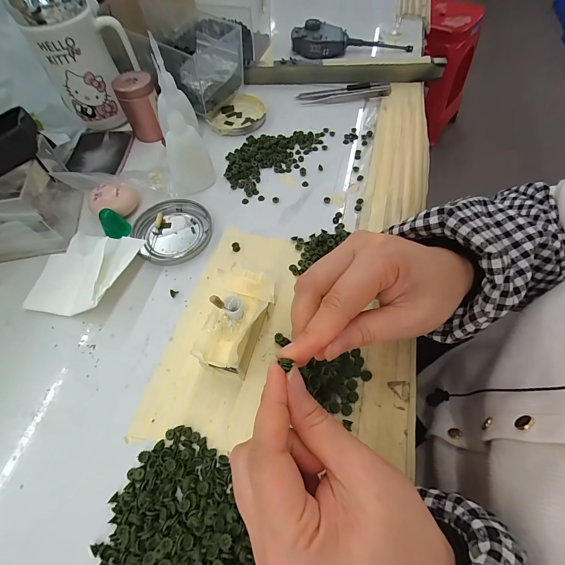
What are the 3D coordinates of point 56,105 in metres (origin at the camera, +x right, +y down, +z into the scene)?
(-0.280, -0.219, 0.380)

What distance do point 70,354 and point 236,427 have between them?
0.506 ft

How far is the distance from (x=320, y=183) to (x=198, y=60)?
9.59 inches

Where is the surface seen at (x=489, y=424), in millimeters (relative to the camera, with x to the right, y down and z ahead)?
(147, 101, 217)

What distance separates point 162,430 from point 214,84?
1.295ft

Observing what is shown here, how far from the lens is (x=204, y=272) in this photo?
0.953 ft

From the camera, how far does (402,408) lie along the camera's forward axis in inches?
8.84

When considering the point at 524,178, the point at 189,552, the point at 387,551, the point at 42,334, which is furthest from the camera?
the point at 524,178

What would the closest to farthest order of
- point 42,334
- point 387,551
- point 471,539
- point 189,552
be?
point 387,551 < point 471,539 < point 189,552 < point 42,334

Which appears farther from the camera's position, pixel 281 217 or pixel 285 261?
pixel 281 217

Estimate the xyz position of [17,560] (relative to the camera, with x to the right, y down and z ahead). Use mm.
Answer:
(-162, 170, 187)

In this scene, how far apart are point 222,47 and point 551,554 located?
54.5cm

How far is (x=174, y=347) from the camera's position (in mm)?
255

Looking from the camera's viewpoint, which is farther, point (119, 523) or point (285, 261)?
point (285, 261)

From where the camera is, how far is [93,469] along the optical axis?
0.696 ft

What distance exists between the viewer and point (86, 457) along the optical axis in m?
0.217

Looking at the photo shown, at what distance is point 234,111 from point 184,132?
16.0 cm

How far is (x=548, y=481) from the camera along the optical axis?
0.532 feet

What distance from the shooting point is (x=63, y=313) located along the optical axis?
0.268m

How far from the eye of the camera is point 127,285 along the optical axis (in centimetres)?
28.4

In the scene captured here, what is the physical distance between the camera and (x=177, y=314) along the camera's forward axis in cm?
27.0

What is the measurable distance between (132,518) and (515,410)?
0.829 feet

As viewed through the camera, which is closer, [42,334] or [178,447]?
[178,447]
